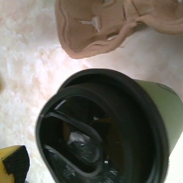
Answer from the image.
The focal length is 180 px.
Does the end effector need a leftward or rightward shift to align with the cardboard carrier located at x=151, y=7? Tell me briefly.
Right, that's it.

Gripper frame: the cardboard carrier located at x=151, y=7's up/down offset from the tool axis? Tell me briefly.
2.6 in up in the tool frame.

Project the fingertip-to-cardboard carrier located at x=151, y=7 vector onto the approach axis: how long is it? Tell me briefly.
4.3 in from the fingertips.

